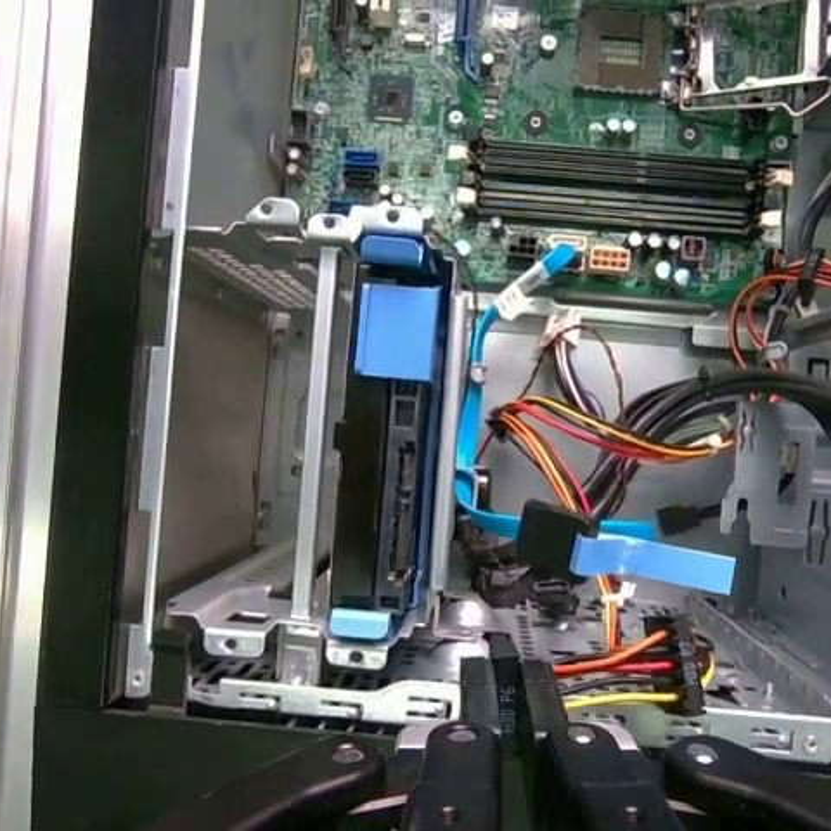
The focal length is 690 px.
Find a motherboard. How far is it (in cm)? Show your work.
Pixel: (527, 122)
Endpoints: (294, 137), (789, 154)
Size in the image = sqrt((789 - 294)**2 + (154 - 137)**2) = 495 px
Actual size ~ 23.7 cm
Depth = focal length * actual size / size in the image = 690 * 23.7 / 495 = 33.0 cm
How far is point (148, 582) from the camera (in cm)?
18.3
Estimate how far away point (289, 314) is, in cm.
34.2
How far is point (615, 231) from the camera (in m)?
0.328
